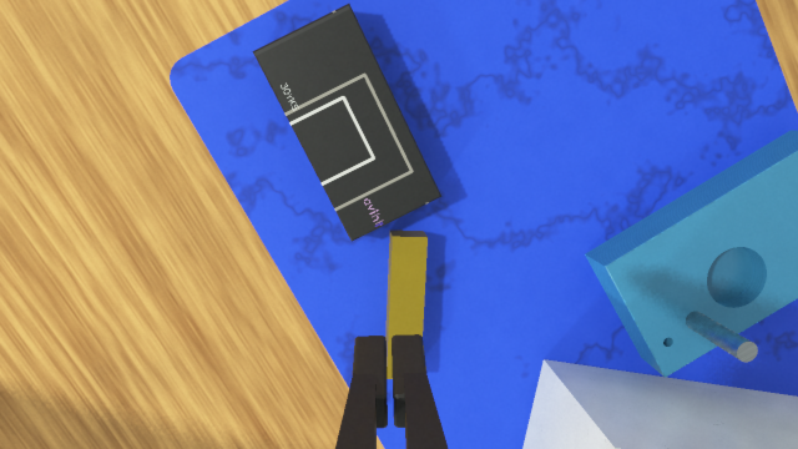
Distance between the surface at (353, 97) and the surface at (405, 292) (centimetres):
9.5
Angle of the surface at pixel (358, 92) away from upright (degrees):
90
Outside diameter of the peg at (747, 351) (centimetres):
0.9
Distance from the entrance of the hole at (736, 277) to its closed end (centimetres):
1.1
